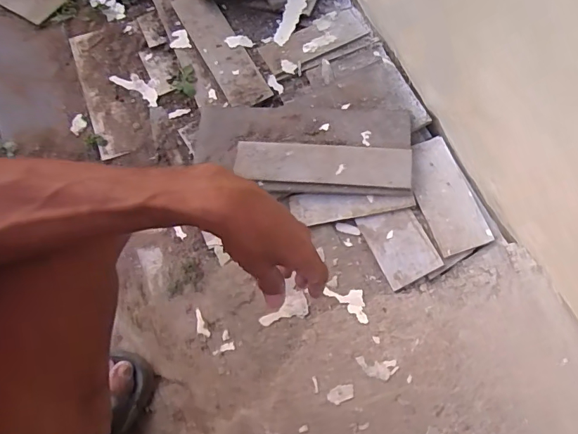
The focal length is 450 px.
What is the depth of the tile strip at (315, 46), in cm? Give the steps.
Edges: (266, 65), (363, 18)
True span ≈ 20.0 cm
Apparent span = √((363 − 266)² + (65 − 18)²) = 108 px
Distance = focal length × true span ÷ apparent span = 450 × 20.0 ÷ 108 = 83.3 cm
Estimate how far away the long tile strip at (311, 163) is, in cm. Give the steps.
Edges: (232, 167), (412, 172)
True span ≈ 28.5 cm
Apparent span = √((412 − 232)² + (172 − 167)²) = 180 px
Distance = focal length × true span ÷ apparent span = 450 × 28.5 ÷ 180 = 71.2 cm
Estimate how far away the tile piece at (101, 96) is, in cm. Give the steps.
Edges: (100, 27), (132, 155)
True span ≈ 24.4 cm
Apparent span = √((132 − 100)² + (155 − 27)²) = 132 px
Distance = focal length × true span ÷ apparent span = 450 × 24.4 ÷ 132 = 83.2 cm
